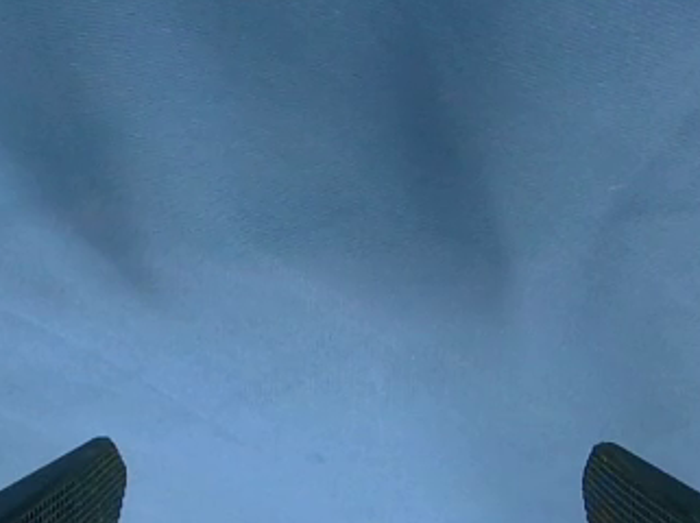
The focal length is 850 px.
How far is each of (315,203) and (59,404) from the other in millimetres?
87

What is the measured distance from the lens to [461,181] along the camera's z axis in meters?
0.15

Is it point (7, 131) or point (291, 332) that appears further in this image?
point (291, 332)

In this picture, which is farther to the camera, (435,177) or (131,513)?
(131,513)

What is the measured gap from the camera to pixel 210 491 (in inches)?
8.53

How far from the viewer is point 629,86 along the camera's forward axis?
13.4 cm

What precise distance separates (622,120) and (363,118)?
1.64 inches

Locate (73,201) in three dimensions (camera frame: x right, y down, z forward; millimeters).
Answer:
(-50, -11, 156)

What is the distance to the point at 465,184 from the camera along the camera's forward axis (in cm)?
14.8

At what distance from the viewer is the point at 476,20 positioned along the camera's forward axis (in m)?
0.13

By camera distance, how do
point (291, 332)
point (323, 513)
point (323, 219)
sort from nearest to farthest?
point (323, 219) < point (291, 332) < point (323, 513)

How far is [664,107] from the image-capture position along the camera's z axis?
136 mm

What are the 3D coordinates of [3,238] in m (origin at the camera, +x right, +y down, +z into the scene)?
(-0.066, -0.004, 0.163)

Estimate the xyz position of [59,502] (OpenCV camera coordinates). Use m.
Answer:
(-0.041, 0.034, 0.117)

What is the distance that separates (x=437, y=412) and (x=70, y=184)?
9.2cm

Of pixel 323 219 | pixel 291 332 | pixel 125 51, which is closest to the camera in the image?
pixel 125 51

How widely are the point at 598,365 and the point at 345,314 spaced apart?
0.05 metres

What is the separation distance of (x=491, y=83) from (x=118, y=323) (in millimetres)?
91

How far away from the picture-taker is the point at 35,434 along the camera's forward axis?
20.6 cm

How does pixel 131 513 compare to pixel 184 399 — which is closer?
pixel 184 399

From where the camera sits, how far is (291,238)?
15.9cm

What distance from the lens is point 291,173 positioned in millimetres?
149

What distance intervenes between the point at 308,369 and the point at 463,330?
35 millimetres
